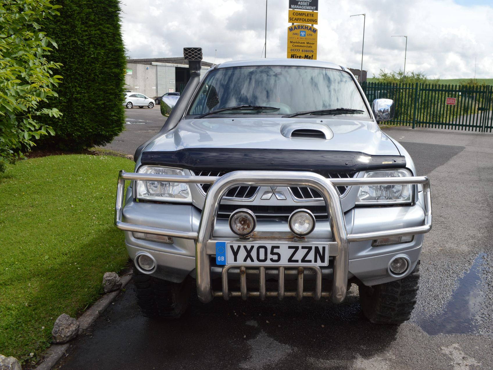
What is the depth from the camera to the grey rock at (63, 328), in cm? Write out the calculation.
Edges: (64, 313), (64, 343)
Real span across the line of sight ≈ 20.2 cm
Apparent span = 343 - 313 = 30 px
Focal length ≈ 460 px
Distance from the camera = focal length × real span / apparent span = 460 × 20.2 / 30 = 309.7 cm
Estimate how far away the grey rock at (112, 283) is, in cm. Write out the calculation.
Edges: (110, 272), (110, 292)
Real span across the line of sight ≈ 17.2 cm
Apparent span = 292 - 272 = 20 px
Distance from the camera = focal length × real span / apparent span = 460 × 17.2 / 20 = 395.6 cm
